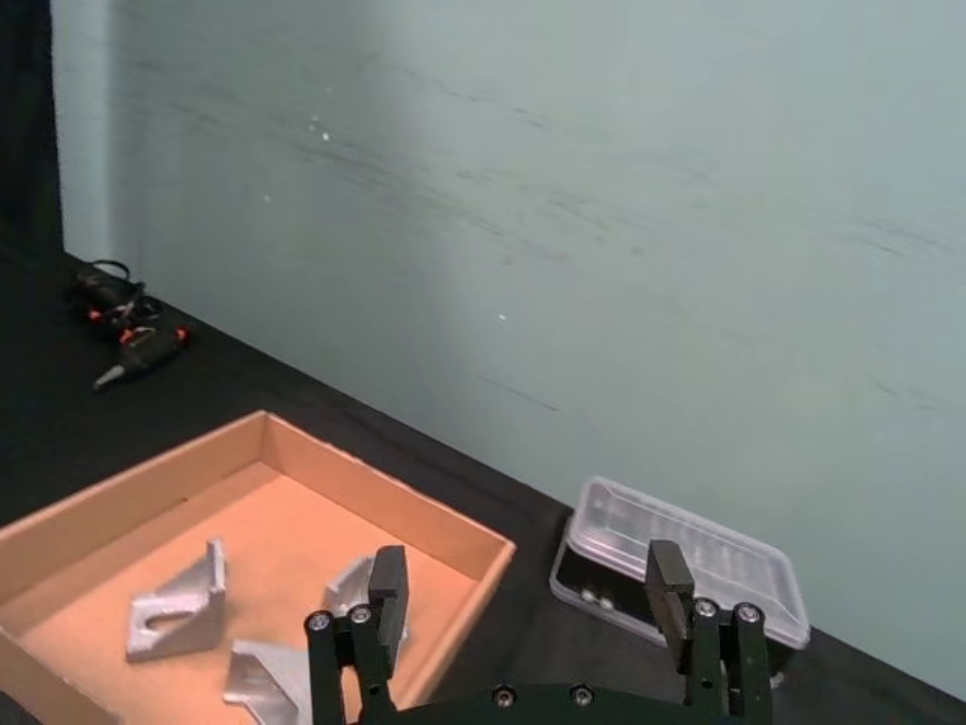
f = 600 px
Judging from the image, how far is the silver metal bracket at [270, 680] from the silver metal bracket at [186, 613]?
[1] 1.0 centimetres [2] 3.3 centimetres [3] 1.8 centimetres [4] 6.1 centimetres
4
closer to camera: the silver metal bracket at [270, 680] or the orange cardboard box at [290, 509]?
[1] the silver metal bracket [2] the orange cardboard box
1
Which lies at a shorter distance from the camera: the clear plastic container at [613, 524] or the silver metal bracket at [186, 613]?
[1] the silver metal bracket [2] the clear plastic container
1
